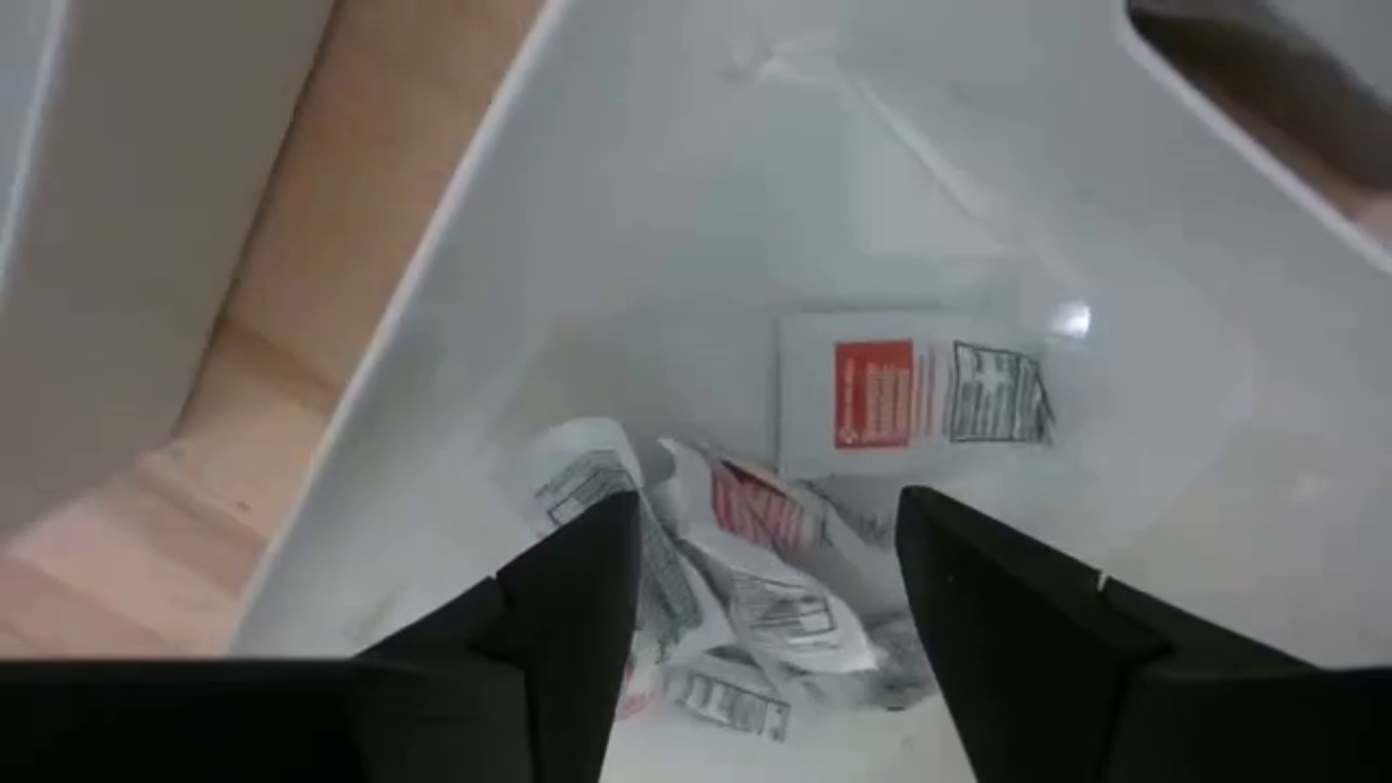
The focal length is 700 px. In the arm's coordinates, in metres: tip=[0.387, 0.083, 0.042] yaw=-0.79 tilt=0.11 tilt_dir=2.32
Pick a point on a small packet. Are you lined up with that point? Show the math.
Small packet: at (905, 383)
Going straight down, the gripper lands at: (773, 424)
Offset right in the picture ≈ 0.026 m
Offset up in the picture ≈ 0.009 m
Picture right, in the arm's axes = (cos(yaw), sin(yaw)) = (cos(-0.79), sin(-0.79)) = (0.704, -0.710)
Picture up, in the arm's axes = (-sin(yaw), cos(yaw)) = (0.710, 0.704)
Move = offset right × picture right + offset up × picture up = 0.026 × (0.704, -0.710) + 0.009 × (0.710, 0.704) = (0.025, -0.012) m
Target = tip + move = (0.387, 0.083) + (0.025, -0.012) = (0.412, 0.071) m
Distance to move = √(0.025² + (-0.012)²) = 0.028 m
Lined up (within 0.02 m)? 0.028 ≥ 0.02, so no
